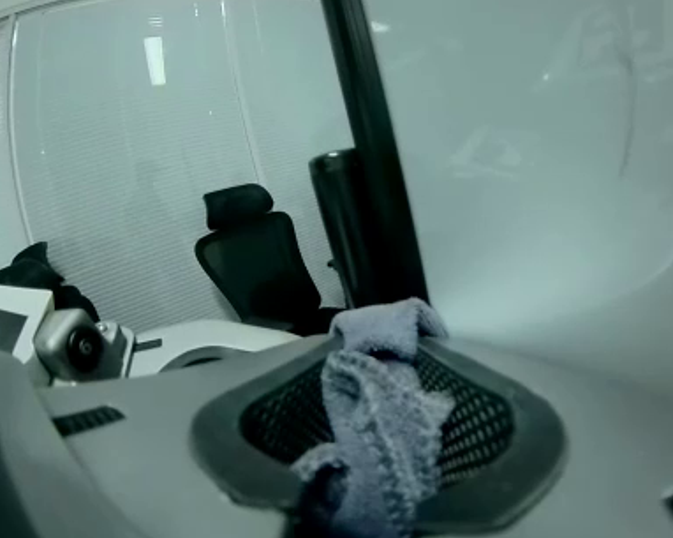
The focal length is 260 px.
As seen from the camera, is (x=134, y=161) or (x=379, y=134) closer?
(x=379, y=134)

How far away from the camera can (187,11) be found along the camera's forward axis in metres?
0.89

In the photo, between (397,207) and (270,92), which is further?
(270,92)

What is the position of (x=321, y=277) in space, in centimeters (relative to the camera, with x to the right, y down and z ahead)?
(-8.8, 5.3, 158.0)

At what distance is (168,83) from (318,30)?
93.8cm

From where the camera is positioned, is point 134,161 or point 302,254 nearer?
point 134,161

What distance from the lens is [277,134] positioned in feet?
4.21

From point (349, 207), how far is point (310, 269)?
144.5cm

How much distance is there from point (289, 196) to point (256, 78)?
66.4cm

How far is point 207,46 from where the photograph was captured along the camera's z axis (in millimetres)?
998

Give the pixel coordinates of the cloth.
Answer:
(379,438)

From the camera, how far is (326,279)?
1600mm

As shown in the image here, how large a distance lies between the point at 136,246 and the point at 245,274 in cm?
53.1

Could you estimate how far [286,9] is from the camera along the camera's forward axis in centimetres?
110.2

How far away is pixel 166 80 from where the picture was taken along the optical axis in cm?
96.7

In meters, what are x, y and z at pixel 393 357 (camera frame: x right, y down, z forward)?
(0.017, 0.027, 0.080)

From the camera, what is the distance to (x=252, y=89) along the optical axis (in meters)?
1.16

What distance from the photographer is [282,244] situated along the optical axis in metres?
1.30
